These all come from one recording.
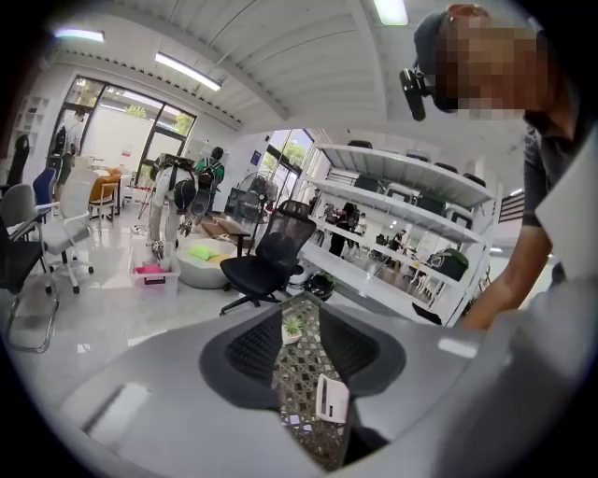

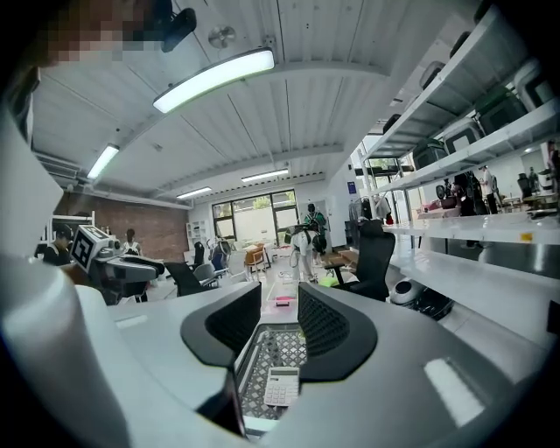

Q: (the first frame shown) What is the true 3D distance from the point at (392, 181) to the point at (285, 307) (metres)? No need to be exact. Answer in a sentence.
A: Taking depth into account, the point at (392, 181) and the point at (285, 307) are 1.9 metres apart.
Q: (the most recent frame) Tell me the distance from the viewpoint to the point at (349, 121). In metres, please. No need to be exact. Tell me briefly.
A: The camera depth at the point at (349, 121) is 1.9 metres.
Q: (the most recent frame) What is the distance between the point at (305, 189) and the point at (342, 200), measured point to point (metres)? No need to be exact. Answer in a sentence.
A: The distance of the point at (305, 189) from the point at (342, 200) is about 1.4 metres.
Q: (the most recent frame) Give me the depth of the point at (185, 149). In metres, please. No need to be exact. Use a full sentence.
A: The distance between the camera and the point at (185, 149) comes out to 2.0 metres.
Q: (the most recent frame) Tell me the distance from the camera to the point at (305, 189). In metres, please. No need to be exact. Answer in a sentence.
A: The point at (305, 189) appears at a camera distance of 4.7 metres.
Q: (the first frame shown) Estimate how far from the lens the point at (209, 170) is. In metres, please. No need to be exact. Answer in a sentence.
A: The distance between the lens and the point at (209, 170) is 2.0 metres.
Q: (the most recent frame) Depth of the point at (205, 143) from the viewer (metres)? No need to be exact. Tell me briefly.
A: The point at (205, 143) is at a depth of 2.0 metres.
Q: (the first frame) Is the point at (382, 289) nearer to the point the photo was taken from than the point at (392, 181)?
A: Yes
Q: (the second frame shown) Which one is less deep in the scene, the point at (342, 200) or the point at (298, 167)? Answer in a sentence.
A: Measured from the camera, the closer of the point at (342, 200) and the point at (298, 167) is the point at (298, 167).
